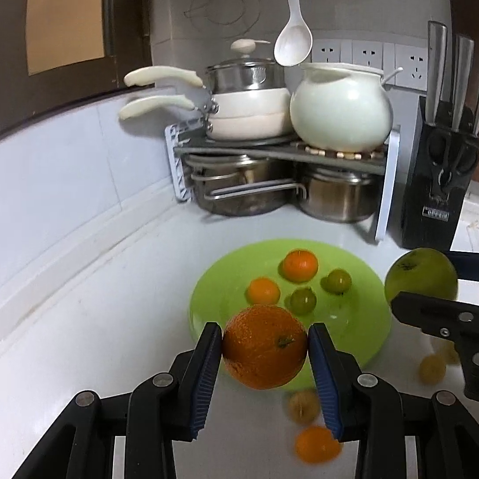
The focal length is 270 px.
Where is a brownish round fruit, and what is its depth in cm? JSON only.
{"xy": [263, 346], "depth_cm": 10.7}
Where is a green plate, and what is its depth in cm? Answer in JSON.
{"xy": [356, 318], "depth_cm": 27.3}
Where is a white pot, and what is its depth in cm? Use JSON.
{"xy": [339, 106], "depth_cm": 29.7}
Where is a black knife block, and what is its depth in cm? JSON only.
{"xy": [432, 207], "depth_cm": 33.2}
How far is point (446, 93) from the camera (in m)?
0.229
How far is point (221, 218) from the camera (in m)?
0.484
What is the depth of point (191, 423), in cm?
6.4
